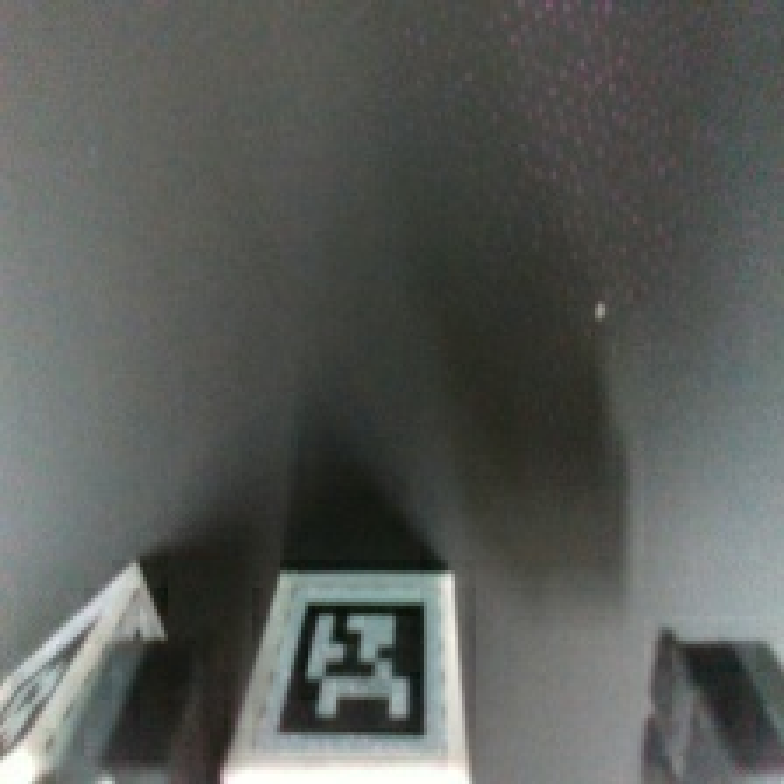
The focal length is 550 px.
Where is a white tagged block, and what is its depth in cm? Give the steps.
Pixel: (355, 677)
Opposite edges: (253, 677), (460, 677)
Apparent size = 460 - 253 = 207 px
True size ≈ 2.9 cm
Distance from the camera = focal length · true size / apparent size = 550 · 2.9 / 207 = 7.7 cm
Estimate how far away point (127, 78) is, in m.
0.085
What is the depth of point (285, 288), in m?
0.090
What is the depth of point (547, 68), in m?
0.083
